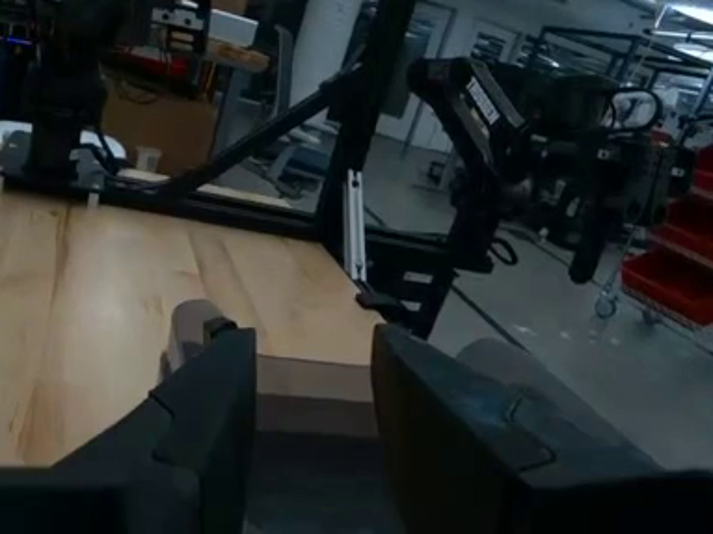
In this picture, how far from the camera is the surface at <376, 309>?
about 684 mm
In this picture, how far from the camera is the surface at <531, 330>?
about 3262 mm
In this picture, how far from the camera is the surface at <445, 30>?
about 5326 mm
